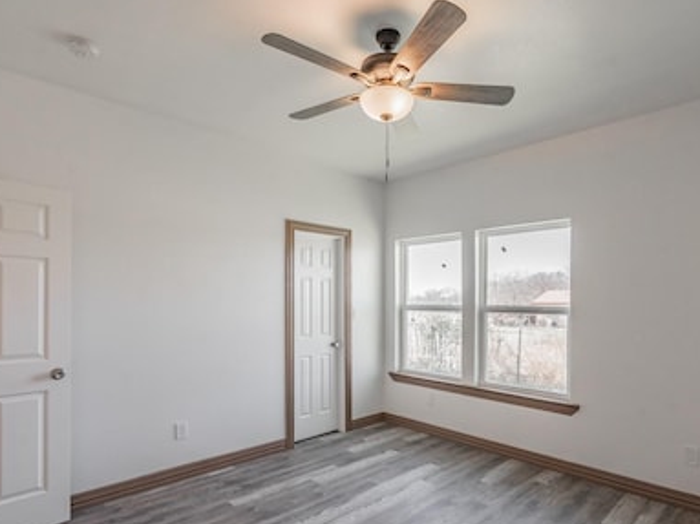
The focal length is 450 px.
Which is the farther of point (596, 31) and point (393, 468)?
point (393, 468)

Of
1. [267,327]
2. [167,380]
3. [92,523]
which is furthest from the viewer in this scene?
[267,327]

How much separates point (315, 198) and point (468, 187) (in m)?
1.41

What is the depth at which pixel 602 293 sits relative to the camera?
3169mm

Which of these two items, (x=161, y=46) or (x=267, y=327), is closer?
(x=161, y=46)

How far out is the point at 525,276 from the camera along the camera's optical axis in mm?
3774

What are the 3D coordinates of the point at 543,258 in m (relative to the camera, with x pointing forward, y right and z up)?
(3.66, 1.62, 0.01)

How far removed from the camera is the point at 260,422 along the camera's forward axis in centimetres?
374

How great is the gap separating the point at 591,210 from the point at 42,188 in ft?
11.7

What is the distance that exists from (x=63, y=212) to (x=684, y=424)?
4.06 m

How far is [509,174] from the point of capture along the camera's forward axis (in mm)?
3866

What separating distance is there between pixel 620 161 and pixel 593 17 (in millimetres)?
1379

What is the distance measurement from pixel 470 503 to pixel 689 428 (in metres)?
1.50

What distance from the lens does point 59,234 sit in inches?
110

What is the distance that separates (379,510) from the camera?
2692 millimetres

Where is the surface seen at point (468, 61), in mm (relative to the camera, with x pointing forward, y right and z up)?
(2522, 653, 1057)

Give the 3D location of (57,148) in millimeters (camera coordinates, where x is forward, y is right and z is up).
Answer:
(2991, -1758, 658)

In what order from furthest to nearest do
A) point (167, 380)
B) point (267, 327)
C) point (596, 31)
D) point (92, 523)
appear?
point (267, 327) > point (167, 380) > point (92, 523) > point (596, 31)

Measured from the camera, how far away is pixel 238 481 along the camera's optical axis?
3.20 meters

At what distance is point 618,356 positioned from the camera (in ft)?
9.96

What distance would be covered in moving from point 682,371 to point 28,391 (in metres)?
3.96

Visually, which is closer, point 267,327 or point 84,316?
point 84,316

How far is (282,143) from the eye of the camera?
389 cm
